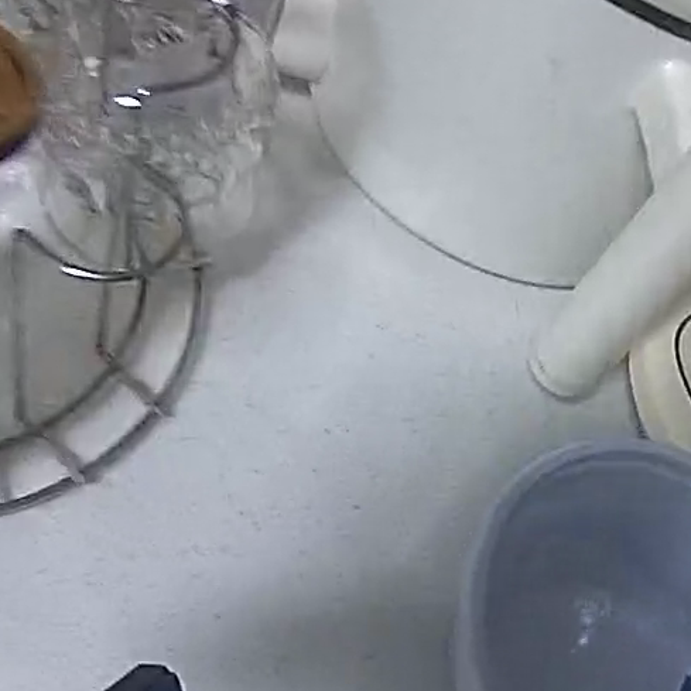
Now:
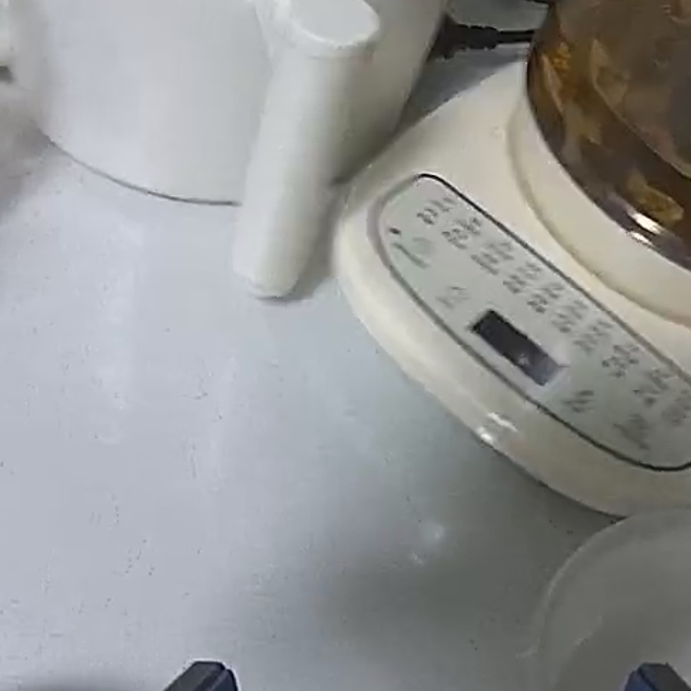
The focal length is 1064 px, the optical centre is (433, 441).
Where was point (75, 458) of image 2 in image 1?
[346, 524]
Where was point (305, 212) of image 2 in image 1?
[635, 327]
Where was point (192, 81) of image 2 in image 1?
[536, 159]
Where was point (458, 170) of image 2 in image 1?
out of view
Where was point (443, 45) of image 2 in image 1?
out of view
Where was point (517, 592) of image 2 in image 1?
out of view
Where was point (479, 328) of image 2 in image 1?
out of view
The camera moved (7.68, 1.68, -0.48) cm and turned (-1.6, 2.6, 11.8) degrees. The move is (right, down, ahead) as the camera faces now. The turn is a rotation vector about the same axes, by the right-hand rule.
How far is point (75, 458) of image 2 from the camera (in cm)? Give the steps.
Match in image 1: (346, 524)
Lens distortion: too large to triangulate
Depth ≈ 32.0 cm
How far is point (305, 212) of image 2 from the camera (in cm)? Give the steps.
Match in image 1: (635, 327)
Lens distortion: small
Corrected for the turn = (635, 327) rotated by (1.6, -2.6, -11.8) degrees = (556, 264)
Shift in x = 556 − 305 = 251 px
Pixels from centre = 556 − 433 = 123 px
Depth = (focal length × move right − pixels from centre × move ahead) / shift = (1064 × 7.68 − 123 × (-0.48)) / 251 = (8171.52 − (-59.04)) / 251 = 8230.56 / 251 = 32.8 cm
